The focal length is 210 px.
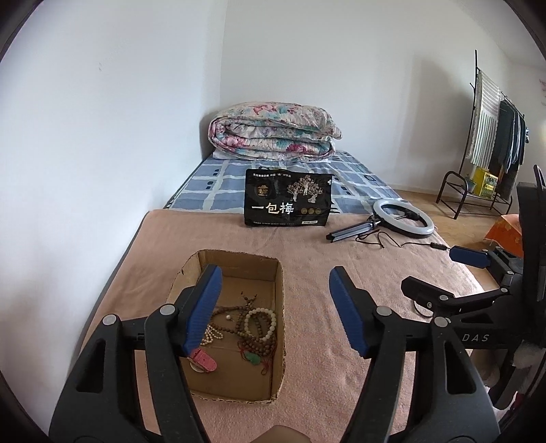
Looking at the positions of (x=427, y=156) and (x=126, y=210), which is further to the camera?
(x=427, y=156)

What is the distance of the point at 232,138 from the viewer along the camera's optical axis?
3.527 ft

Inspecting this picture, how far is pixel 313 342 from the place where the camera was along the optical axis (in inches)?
11.65

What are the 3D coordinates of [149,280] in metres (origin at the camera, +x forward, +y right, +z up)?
(0.368, -0.257, -0.138)

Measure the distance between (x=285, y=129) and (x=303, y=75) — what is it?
646 mm

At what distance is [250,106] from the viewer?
1032 mm

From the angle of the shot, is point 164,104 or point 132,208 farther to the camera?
point 164,104

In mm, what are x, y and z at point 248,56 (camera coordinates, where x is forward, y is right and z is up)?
(1224, -188, 1176)

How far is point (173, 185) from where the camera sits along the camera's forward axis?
76.0cm

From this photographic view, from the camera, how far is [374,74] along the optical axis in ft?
4.261

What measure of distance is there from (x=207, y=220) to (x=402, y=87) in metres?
1.900

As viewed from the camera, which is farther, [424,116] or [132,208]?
[424,116]

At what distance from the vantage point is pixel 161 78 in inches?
20.06

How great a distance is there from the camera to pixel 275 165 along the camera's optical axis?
1111mm

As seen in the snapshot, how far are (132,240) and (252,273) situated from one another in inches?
13.59

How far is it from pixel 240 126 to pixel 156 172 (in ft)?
1.963

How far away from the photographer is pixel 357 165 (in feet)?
4.226

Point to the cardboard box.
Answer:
(278,308)
